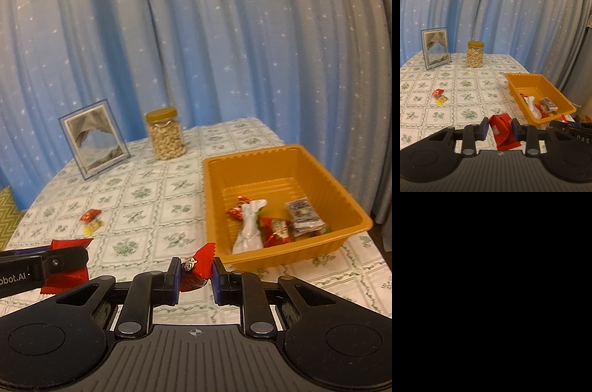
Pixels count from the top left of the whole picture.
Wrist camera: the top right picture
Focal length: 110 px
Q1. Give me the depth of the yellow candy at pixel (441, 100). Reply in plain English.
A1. The distance from the camera to the yellow candy at pixel (441, 100) is 35.8 centimeters.

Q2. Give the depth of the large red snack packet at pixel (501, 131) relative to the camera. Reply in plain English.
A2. Looking through the camera, the large red snack packet at pixel (501, 131) is about 13.6 centimeters away.

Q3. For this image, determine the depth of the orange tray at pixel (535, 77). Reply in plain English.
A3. Along the camera's viewing axis, the orange tray at pixel (535, 77) is 51.1 centimeters out.

